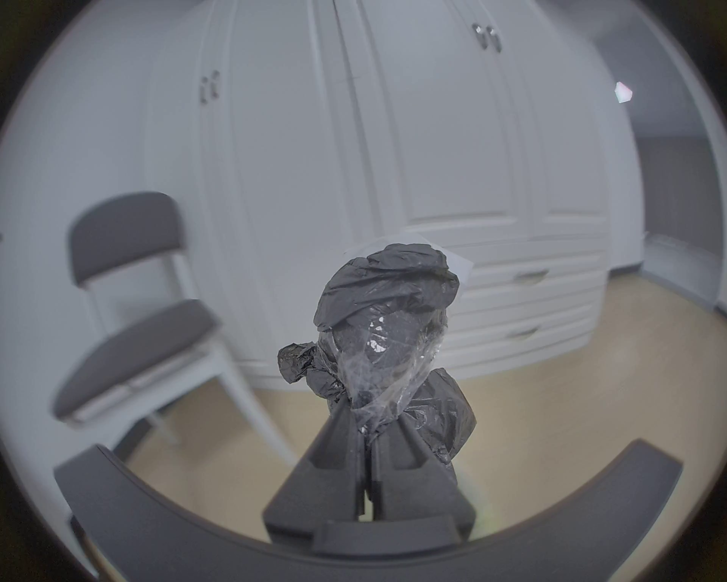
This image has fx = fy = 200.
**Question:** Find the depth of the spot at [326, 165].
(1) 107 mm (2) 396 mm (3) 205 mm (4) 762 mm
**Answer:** 2

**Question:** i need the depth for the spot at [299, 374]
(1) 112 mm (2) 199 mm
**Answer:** 1

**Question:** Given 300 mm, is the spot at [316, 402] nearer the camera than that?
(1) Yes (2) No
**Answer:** 2

